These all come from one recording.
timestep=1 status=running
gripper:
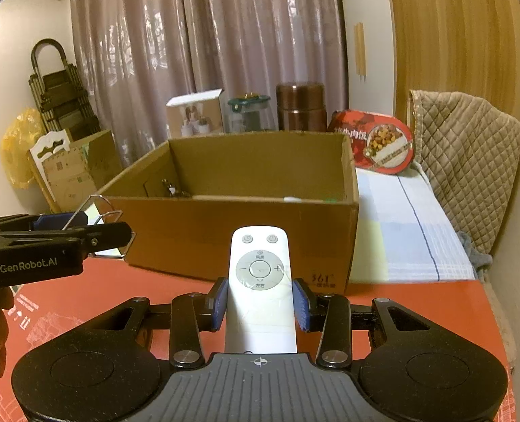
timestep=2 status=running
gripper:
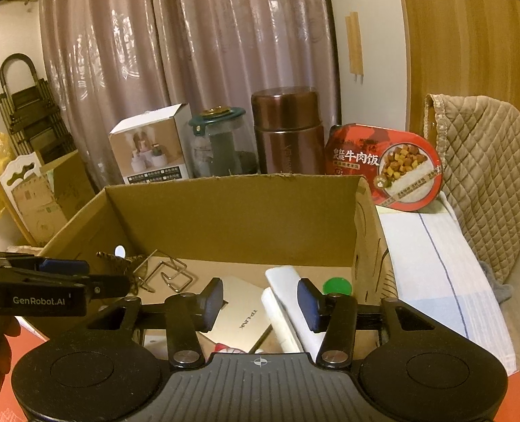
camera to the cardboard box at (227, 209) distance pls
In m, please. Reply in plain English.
Estimated at 0.285 meters.
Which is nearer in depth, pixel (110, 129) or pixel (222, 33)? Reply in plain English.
Pixel (222, 33) is nearer the lens.
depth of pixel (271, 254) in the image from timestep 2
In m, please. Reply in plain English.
It's roughly 0.311 meters from the lens.
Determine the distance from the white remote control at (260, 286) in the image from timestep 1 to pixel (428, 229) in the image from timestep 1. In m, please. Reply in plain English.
Approximately 0.362 meters.
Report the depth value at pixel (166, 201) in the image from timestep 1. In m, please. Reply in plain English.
About 0.256 meters from the camera.
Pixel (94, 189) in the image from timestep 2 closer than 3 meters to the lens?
yep
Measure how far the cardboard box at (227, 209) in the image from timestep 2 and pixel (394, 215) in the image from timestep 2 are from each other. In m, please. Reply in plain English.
Around 0.270 meters, point to point.
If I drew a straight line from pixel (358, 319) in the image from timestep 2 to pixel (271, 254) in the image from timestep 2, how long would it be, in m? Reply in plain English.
They're about 0.233 meters apart.
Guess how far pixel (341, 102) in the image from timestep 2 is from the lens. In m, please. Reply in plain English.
The depth is 1.145 meters.
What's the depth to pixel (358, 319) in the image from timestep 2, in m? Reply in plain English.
0.079 meters.
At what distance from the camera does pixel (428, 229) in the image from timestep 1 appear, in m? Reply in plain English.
0.350 meters, roughly.
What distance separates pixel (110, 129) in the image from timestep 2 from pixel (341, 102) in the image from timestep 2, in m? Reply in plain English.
Around 1.351 meters.
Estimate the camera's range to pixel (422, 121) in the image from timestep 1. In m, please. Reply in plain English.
It's about 0.493 meters away.
